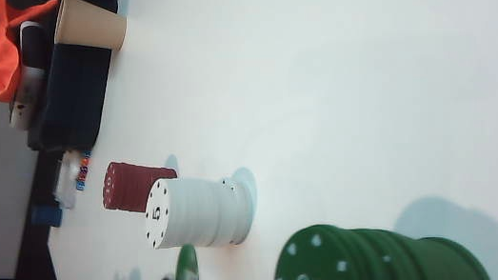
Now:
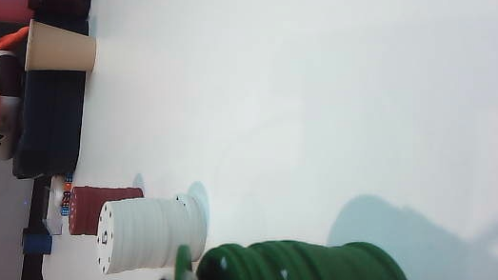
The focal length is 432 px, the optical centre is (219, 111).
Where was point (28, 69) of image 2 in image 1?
[57, 42]
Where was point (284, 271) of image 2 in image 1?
[386, 256]
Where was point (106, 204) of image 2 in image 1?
[159, 181]
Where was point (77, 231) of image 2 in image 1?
[113, 206]
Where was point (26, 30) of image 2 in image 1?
[55, 2]
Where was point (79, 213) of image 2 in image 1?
[117, 188]
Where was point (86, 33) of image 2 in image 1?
[115, 11]
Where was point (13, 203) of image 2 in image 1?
[17, 173]
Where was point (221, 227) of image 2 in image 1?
[268, 212]
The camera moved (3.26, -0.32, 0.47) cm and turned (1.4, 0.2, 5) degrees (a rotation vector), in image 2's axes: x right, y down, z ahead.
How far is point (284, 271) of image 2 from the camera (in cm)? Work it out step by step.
Match in image 1: (386, 256)
Lens distortion: small
Without the rotation = (386, 256) rotated by (-1.4, -0.2, -5) degrees = (398, 252)
Shift in x = 398 - 284 = 114 px
Pixels from centre = 398 - 219 = 179 px
Depth = (focal length * move right - pixels from centre * move ahead) / shift = (432 * 3.26 - 179 * 0.47) / 114 = (1408.32 - 84.13) / 114 = 1324.19 / 114 = 11.6 cm
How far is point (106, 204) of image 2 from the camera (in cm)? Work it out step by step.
Match in image 1: (159, 181)
Lens distortion: small
Without the rotation = (159, 181) rotated by (-1.4, -0.2, -5) degrees = (164, 197)
Shift in x = 164 - 106 = 58 px
Pixels from centre = 164 - 219 = -55 px
Depth = (focal length * move right - pixels from centre * move ahead) / shift = (432 * 3.26 - (-55) * 0.47) / 58 = (1408.32 - (-25.85)) / 58 = 1434.17 / 58 = 24.7 cm
